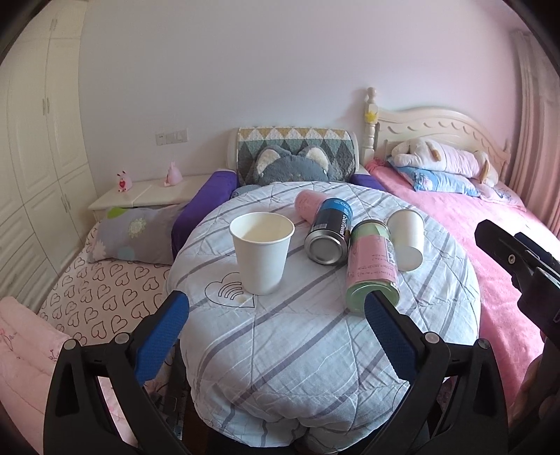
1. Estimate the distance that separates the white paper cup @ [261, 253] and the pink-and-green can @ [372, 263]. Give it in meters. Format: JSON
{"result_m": 0.127}
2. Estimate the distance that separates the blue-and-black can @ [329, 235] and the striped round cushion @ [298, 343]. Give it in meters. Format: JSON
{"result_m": 0.152}
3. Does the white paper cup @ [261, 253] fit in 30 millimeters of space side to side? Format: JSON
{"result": false}
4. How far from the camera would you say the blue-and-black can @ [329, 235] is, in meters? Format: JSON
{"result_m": 0.295}
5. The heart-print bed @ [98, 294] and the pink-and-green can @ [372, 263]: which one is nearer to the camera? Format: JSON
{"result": "pink-and-green can"}
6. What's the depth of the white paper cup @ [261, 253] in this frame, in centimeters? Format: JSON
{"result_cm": 22.8}
